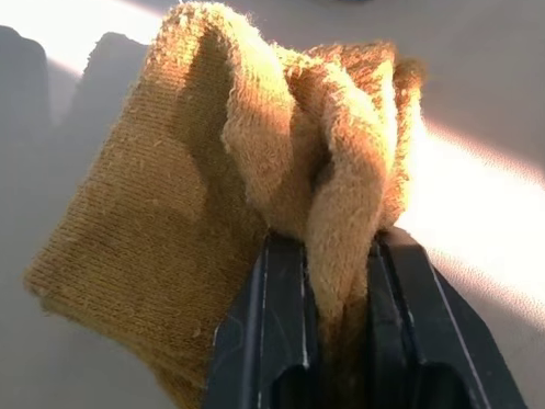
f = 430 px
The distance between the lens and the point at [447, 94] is 11 cm.
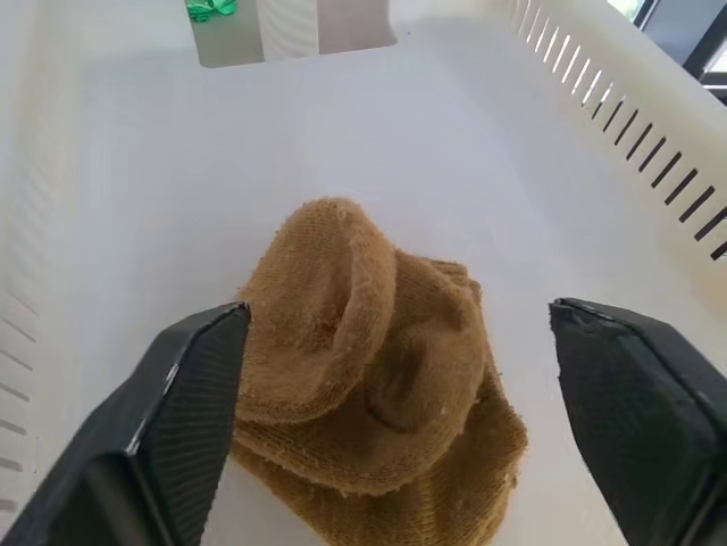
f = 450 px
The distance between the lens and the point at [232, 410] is 9 cm.
